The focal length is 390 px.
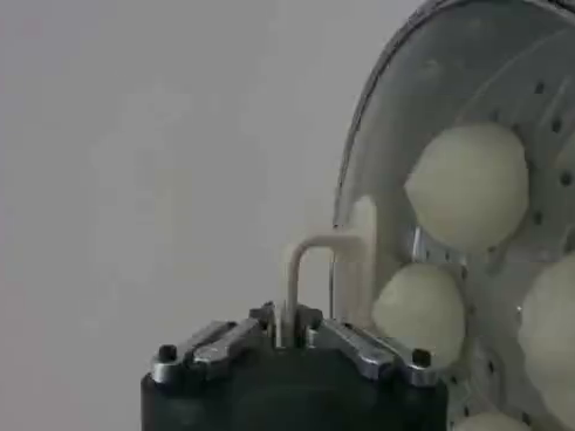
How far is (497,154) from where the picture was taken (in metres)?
0.217

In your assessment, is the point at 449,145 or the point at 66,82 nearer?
the point at 449,145

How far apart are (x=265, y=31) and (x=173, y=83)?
0.432 ft

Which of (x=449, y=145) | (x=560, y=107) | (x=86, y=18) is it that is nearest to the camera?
(x=560, y=107)

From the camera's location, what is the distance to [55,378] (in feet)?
1.573

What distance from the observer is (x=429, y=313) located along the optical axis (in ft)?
0.871

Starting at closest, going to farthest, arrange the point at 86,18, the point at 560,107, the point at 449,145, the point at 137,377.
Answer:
the point at 560,107
the point at 449,145
the point at 86,18
the point at 137,377

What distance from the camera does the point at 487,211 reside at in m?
0.222

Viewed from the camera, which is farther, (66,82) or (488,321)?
(66,82)

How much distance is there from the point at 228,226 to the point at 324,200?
12.9 cm

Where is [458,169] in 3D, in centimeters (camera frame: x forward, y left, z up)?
(22.4, -9.6, 2.6)

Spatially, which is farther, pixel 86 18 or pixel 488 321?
pixel 86 18

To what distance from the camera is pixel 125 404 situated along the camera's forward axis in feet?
1.624

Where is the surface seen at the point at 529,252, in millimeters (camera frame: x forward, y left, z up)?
(213, -129, -20)

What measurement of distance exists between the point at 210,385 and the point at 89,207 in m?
0.421

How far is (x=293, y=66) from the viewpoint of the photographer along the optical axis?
0.489 metres

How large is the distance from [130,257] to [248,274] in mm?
153

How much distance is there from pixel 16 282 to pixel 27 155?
0.160 meters

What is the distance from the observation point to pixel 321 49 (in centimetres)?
49.2

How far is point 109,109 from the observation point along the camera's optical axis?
0.458 metres

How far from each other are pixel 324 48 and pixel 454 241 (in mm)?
343

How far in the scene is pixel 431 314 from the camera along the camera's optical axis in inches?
10.42

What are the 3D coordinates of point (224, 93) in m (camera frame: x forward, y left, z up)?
(0.479, 0.080, 0.153)
